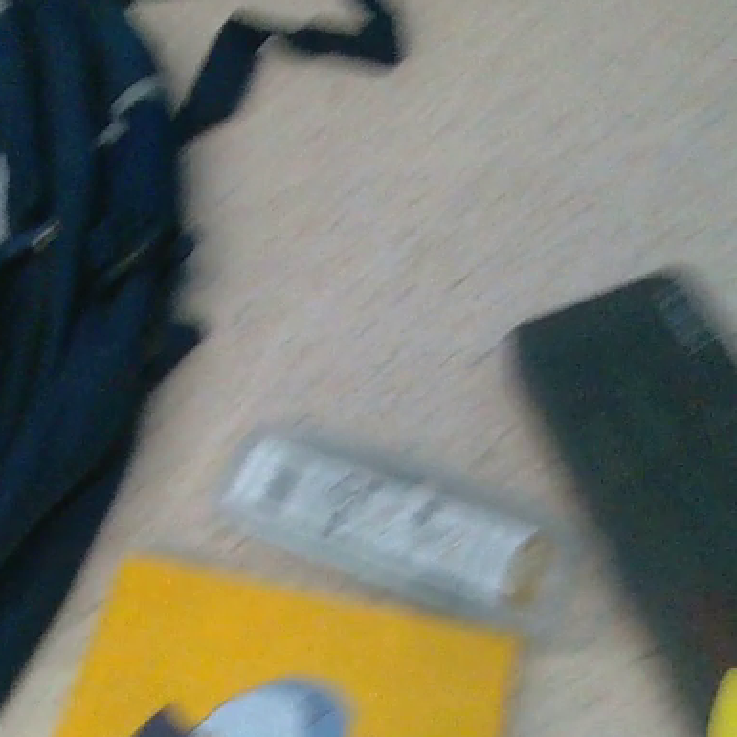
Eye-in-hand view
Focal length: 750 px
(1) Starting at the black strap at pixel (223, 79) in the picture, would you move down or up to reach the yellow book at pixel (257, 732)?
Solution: Down.
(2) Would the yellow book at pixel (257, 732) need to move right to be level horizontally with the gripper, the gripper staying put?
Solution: Yes.
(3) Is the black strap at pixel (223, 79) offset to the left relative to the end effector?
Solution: Yes.
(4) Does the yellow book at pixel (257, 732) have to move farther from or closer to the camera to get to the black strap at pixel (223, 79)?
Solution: Farther.
